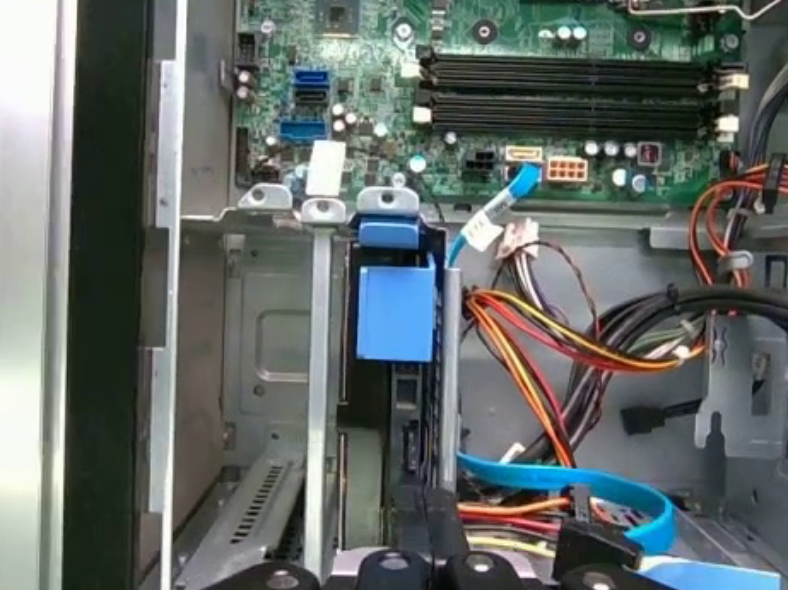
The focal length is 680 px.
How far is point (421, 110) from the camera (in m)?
0.304
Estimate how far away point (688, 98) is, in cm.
31.8
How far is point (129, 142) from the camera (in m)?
0.173
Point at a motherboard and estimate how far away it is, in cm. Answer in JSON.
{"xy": [440, 19], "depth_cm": 32.3}
